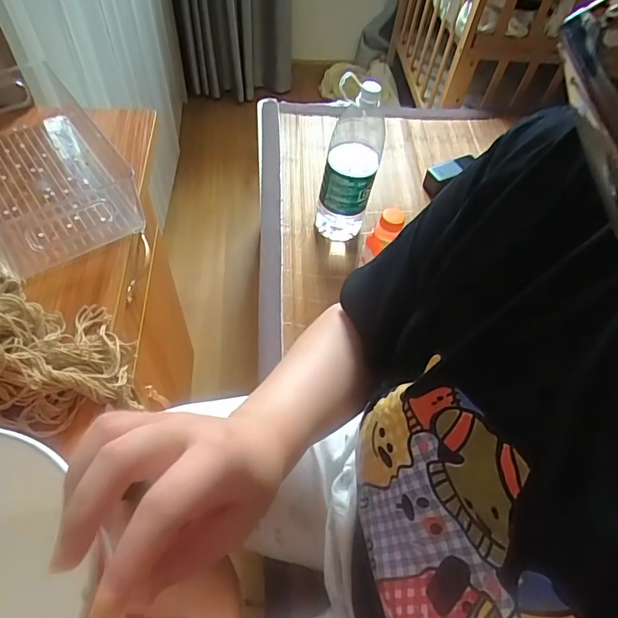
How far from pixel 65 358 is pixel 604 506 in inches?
15.84

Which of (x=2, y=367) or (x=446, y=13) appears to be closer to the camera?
(x=2, y=367)

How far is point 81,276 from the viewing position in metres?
0.502

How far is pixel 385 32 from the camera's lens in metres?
1.685

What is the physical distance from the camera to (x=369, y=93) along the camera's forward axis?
0.739 m

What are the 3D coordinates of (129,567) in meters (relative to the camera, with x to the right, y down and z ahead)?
(-0.074, 0.106, 0.197)

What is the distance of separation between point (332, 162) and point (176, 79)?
44.77 inches

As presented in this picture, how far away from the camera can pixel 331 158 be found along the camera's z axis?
924mm

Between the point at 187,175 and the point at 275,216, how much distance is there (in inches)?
28.28

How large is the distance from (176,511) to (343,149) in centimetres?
81.3

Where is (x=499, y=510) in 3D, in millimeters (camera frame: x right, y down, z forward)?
(107, 114, 271)

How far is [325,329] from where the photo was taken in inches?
17.77

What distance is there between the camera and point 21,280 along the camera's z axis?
0.479 meters

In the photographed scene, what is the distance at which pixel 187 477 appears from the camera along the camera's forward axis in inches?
8.60

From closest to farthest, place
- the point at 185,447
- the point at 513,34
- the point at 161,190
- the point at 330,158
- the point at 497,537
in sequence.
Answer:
the point at 185,447
the point at 497,537
the point at 330,158
the point at 513,34
the point at 161,190

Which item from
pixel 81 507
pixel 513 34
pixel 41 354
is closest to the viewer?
pixel 81 507

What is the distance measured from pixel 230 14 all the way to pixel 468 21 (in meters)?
1.373

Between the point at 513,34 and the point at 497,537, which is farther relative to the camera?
the point at 513,34

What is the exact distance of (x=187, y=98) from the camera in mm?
1914

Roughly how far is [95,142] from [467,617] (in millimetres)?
682

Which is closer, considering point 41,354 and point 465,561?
point 465,561

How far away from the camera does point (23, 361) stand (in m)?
0.394

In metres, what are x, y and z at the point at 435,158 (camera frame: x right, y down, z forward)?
(0.298, -0.356, 1.133)
